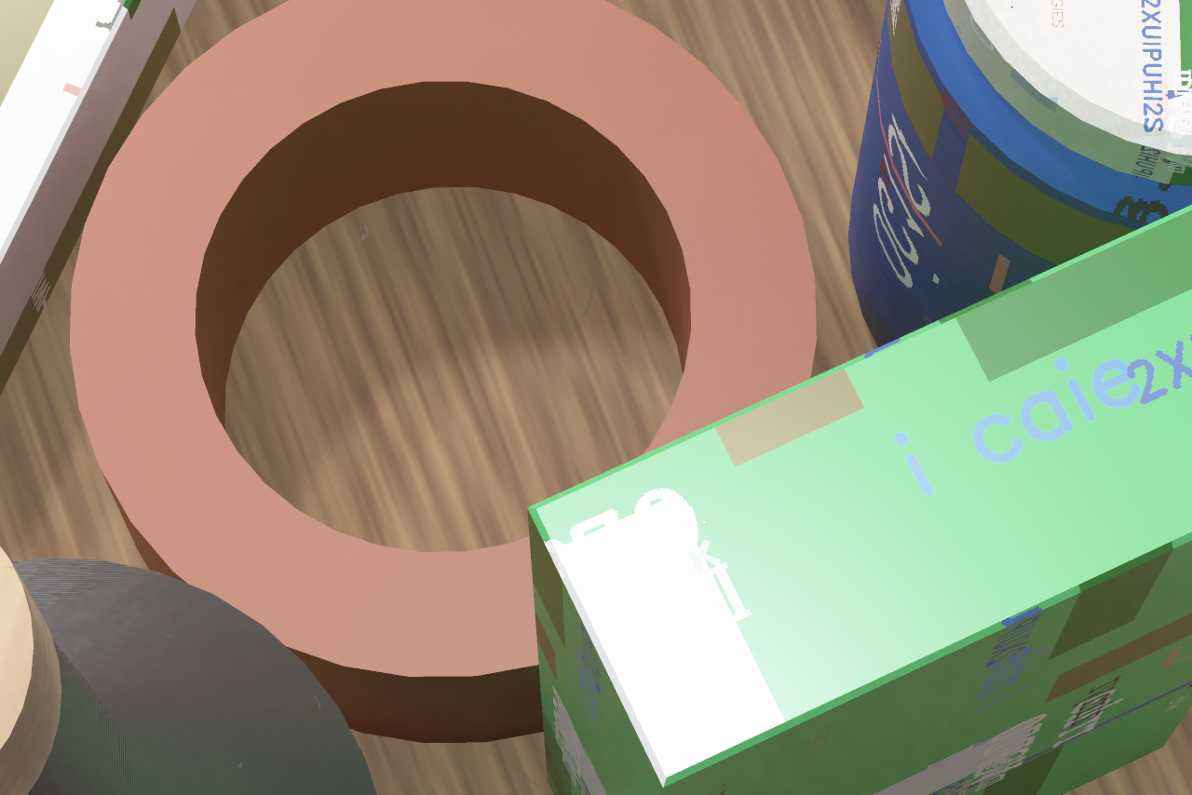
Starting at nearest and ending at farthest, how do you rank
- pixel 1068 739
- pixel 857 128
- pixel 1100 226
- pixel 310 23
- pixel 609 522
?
pixel 609 522 → pixel 1100 226 → pixel 1068 739 → pixel 310 23 → pixel 857 128

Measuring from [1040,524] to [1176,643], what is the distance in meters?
0.07

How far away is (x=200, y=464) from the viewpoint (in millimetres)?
582

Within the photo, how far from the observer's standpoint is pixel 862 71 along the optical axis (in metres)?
0.65

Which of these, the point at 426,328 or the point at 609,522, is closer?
the point at 609,522

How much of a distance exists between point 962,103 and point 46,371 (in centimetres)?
18.9

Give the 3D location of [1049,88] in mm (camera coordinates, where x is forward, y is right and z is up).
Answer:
(496, 58, 40)

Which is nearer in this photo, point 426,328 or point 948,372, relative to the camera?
point 948,372

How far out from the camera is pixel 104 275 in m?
0.59

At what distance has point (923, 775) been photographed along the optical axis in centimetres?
53.0

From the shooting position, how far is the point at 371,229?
64.4 centimetres

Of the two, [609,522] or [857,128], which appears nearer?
[609,522]

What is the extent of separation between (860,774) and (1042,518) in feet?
0.20

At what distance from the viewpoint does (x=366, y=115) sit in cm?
60.8

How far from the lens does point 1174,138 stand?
1.617ft

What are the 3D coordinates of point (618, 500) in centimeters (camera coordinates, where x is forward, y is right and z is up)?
(45.7, 0.3, -1.2)

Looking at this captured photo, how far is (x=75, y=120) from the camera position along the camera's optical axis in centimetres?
61.3

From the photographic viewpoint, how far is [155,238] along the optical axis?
1.943 ft

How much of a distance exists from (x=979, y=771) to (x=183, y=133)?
15.9cm

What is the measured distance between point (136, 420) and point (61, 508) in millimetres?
51

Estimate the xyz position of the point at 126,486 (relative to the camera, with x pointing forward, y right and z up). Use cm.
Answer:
(58.1, -7.1, -1.3)

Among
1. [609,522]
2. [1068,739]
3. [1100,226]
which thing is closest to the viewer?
[609,522]

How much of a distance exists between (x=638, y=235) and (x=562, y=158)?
0.058ft
